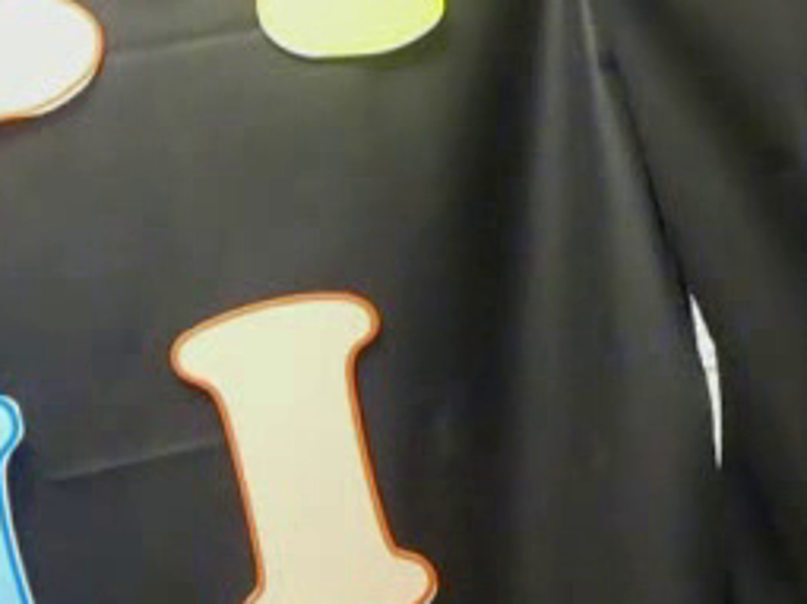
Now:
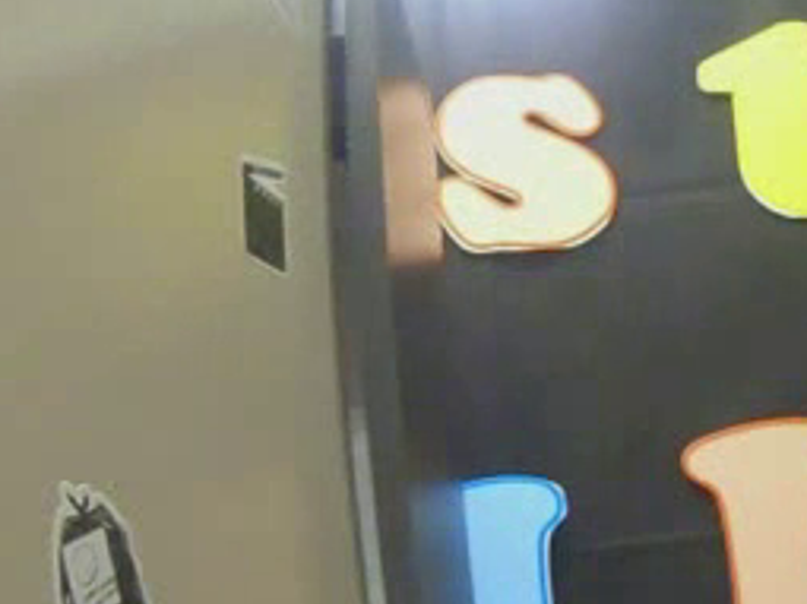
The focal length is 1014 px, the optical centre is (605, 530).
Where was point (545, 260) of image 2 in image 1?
[11, 134]
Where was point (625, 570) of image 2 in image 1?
[111, 499]
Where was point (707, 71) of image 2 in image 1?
out of view
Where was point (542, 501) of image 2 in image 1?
out of view
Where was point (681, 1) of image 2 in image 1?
out of view
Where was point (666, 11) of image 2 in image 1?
out of view
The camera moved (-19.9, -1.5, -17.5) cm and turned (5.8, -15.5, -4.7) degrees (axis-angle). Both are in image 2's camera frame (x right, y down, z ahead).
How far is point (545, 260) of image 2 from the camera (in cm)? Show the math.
Same point in image 1: (11, 134)
Lens distortion: too large to triangulate
Depth ≈ 98.4 cm
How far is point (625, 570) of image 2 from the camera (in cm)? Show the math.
Same point in image 1: (111, 499)
Lens distortion: too large to triangulate
Depth ≈ 98.4 cm
